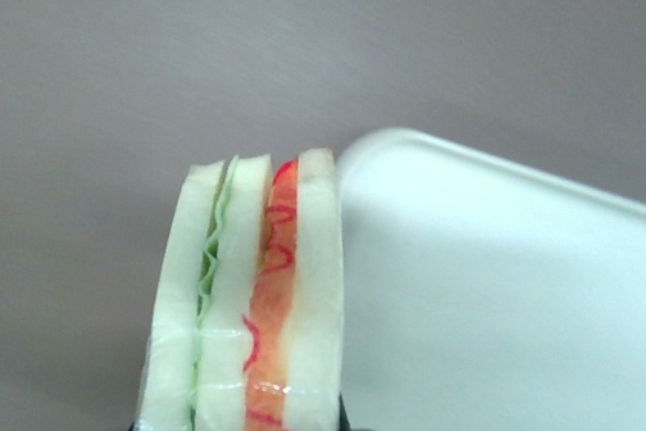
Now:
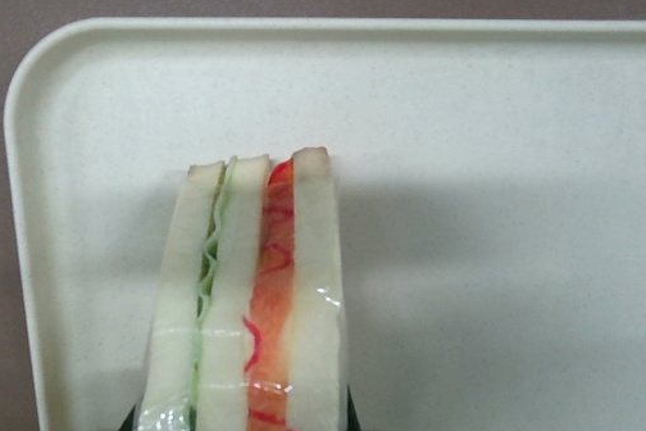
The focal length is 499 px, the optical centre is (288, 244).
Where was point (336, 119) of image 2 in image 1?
[535, 235]
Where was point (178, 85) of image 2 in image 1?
[447, 183]
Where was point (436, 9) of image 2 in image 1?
[623, 189]
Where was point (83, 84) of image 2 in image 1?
[390, 163]
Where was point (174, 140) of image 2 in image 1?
[431, 215]
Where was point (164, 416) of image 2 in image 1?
moved
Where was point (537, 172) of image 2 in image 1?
out of view
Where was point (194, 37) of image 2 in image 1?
[469, 159]
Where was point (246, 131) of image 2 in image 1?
[477, 224]
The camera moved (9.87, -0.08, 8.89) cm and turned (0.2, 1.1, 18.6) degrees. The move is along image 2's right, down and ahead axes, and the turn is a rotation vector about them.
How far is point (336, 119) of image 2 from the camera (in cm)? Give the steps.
In image 1: (535, 235)
Lens distortion: small
With the camera's turn undone = (535, 235) rotated by (-0.2, -1.1, -18.6) degrees = (508, 161)
Shift in x = 508 - 336 = 172 px
Pixels from centre = 508 - 288 = 220 px
Depth = (focal length × move right - pixels from centre × move ahead) / shift = (499 × 9.87 - 220 × 8.89) / 172 = (4925.13 - 1955.8) / 172 = 2969.33 / 172 = 17.3 cm
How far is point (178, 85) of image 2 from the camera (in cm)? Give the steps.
In image 1: (447, 183)
Lens distortion: small
With the camera's turn undone = (447, 183) rotated by (-0.2, -1.1, -18.6) degrees = (409, 139)
Shift in x = 409 - 178 = 231 px
Pixels from centre = 409 - 288 = 121 px
Depth = (focal length × move right - pixels from centre × move ahead) / shift = (499 × 9.87 - 121 × 8.89) / 231 = (4925.13 - 1075.69) / 231 = 3849.44 / 231 = 16.7 cm
